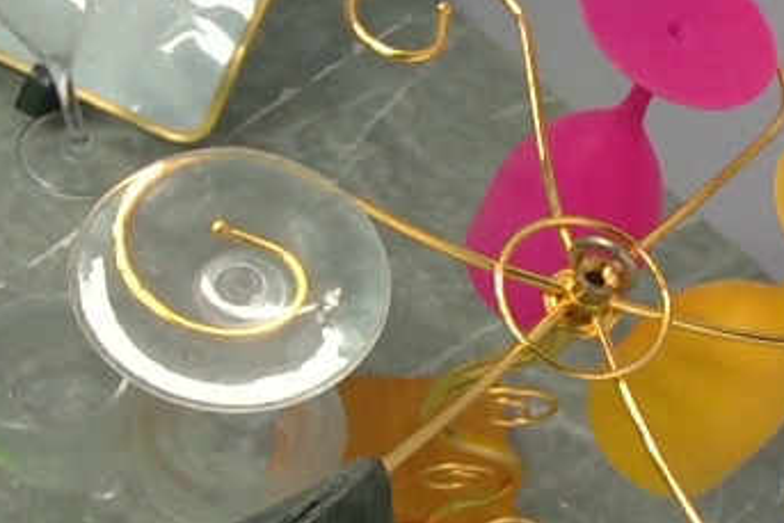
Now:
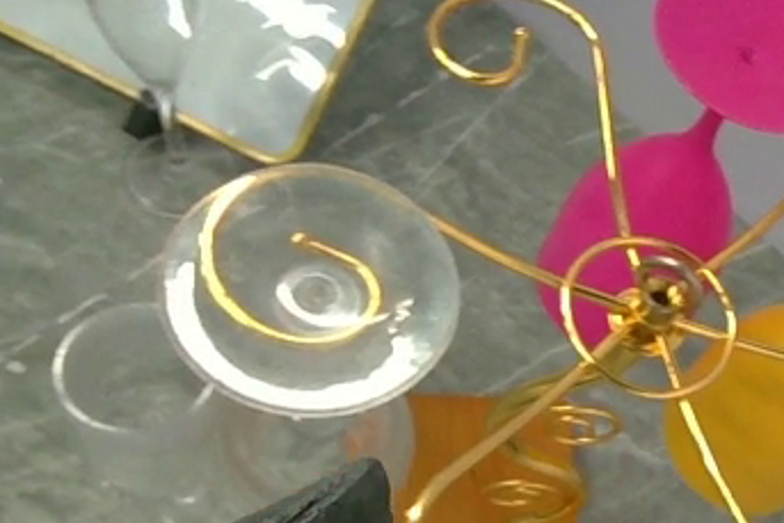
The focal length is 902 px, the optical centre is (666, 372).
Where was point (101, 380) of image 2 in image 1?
[6, 375]
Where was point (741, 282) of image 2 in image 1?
[672, 255]
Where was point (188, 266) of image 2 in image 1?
[101, 258]
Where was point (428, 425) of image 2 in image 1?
[358, 410]
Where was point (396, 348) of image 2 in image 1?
[327, 338]
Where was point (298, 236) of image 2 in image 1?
[218, 224]
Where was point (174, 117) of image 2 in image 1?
[72, 93]
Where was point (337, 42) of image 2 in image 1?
[245, 12]
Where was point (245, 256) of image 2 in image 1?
[162, 247]
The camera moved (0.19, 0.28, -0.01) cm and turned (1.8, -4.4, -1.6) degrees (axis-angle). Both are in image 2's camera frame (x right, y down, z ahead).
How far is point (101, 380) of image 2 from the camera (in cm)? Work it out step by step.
Same point in image 1: (6, 375)
Lens distortion: too large to triangulate
Depth ≈ 37.7 cm
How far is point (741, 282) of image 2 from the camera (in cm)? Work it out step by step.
Same point in image 1: (672, 255)
Lens distortion: small
With the camera's turn undone = (672, 255) rotated by (-1.8, 4.4, 1.6) degrees = (744, 285)
Parallax in x = 744 - 741 = 3 px, too small to triangulate
Depth ≈ 70.8 cm
